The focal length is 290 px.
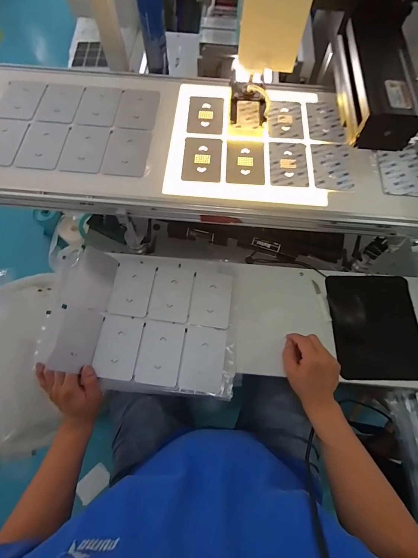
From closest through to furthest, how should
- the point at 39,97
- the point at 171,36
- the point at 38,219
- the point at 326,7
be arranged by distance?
1. the point at 326,7
2. the point at 39,97
3. the point at 171,36
4. the point at 38,219

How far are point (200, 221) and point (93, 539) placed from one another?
0.454 m

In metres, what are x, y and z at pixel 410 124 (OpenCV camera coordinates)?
(0.301, -0.231, 0.431)

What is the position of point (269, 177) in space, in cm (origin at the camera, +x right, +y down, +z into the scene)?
(11.2, -19.0, 53.9)

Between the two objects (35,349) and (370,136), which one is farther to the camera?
(35,349)

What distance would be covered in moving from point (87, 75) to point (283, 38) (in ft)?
1.417

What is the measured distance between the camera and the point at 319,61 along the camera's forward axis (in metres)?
0.696

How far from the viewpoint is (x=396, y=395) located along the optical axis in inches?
23.16

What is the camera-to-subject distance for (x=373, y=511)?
0.383 meters

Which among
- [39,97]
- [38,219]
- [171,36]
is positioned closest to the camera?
[39,97]

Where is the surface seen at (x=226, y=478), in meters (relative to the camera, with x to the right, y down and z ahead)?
(0.020, 0.227, 0.328)

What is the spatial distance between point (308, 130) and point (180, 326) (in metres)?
0.477

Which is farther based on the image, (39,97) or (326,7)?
(39,97)

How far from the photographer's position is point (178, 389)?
0.534m

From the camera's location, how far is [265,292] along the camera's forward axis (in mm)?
615

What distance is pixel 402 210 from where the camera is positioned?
52.4cm

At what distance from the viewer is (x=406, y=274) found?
26.56 inches

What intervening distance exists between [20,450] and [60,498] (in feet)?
0.901

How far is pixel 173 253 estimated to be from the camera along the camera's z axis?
68.5 cm

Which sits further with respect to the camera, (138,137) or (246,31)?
(138,137)

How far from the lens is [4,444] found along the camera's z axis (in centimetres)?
63.5

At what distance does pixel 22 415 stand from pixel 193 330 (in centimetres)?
44.7

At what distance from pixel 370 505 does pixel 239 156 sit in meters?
0.590
